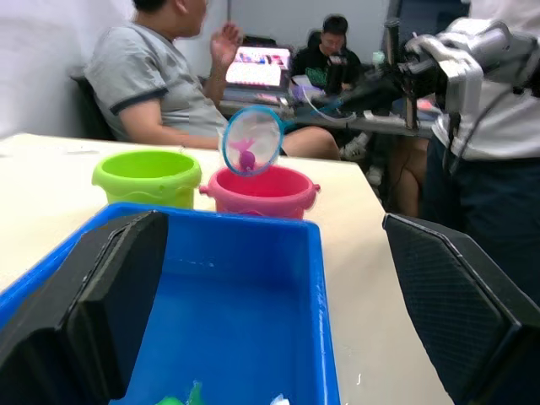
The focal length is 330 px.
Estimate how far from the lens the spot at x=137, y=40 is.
91.6 centimeters from the camera.

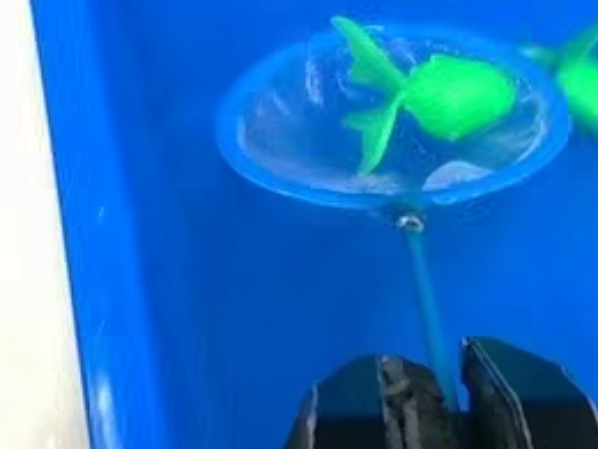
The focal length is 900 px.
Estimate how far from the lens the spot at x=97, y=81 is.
16.1 centimeters from the camera.

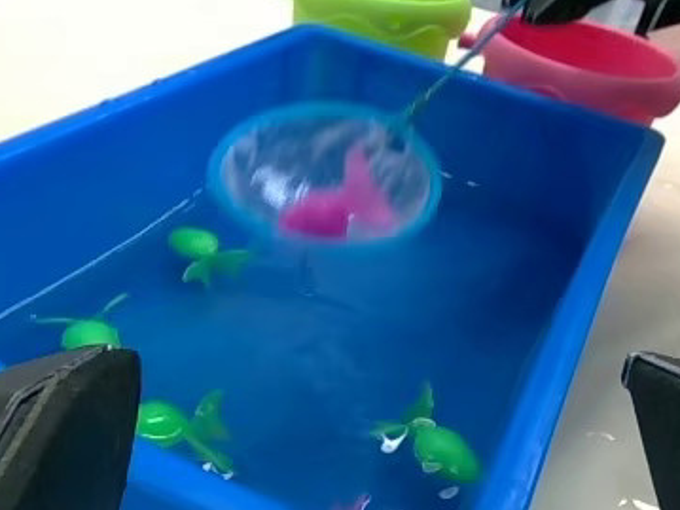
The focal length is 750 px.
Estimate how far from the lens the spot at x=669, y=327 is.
36.1 centimeters from the camera.

